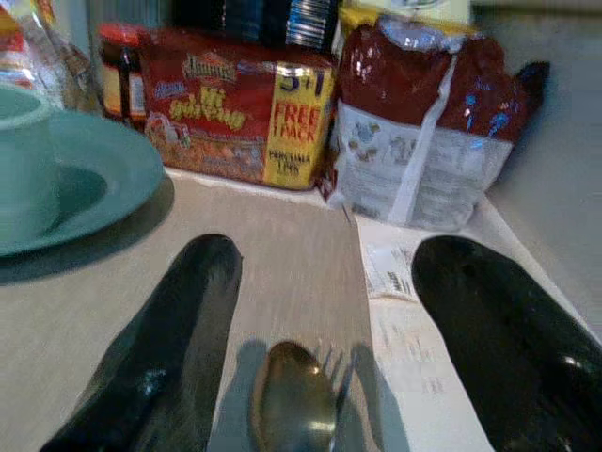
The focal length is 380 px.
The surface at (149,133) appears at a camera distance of 36 cm.
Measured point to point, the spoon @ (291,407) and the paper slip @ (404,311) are 11 cm apart.
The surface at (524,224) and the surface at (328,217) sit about 16 cm from each other.
